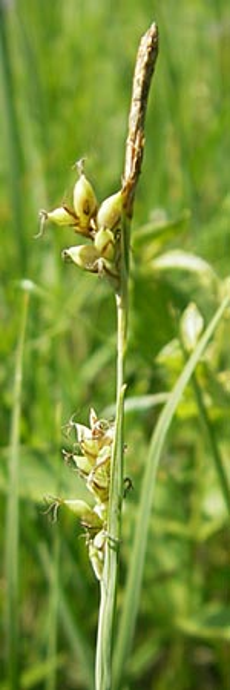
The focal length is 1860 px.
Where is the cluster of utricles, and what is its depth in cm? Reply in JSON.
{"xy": [95, 482], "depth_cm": 15.2}
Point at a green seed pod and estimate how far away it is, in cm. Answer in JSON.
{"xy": [85, 201], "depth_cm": 15.3}
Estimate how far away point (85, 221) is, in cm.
15.3
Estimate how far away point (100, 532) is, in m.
0.152
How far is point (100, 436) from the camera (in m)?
0.152
